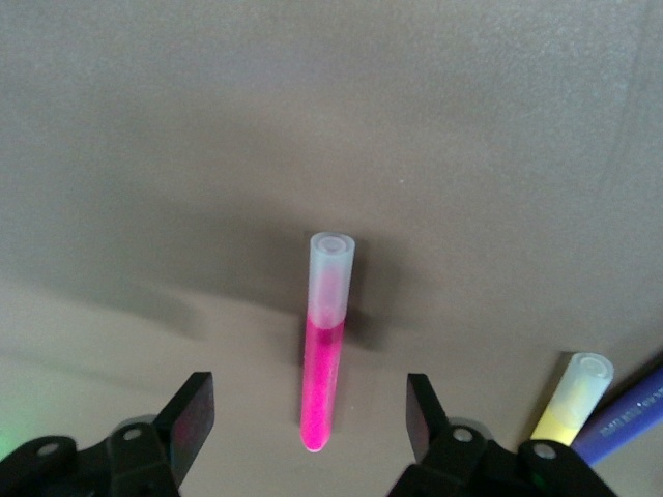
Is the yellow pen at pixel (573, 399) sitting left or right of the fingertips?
For the yellow pen at pixel (573, 399), it's right.
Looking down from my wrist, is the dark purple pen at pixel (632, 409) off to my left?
No.
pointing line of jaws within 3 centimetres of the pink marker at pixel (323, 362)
Yes.
